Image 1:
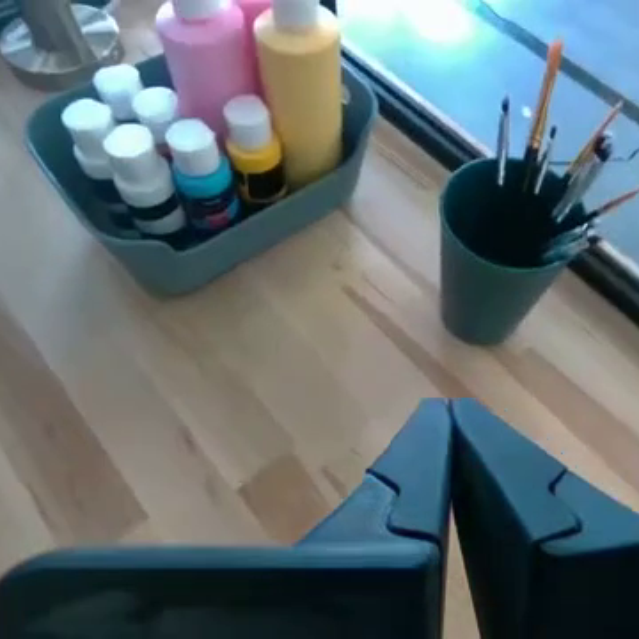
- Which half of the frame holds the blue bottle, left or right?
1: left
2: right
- 1
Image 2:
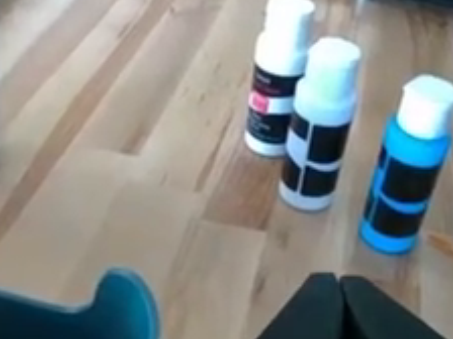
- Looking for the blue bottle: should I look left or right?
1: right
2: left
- 1
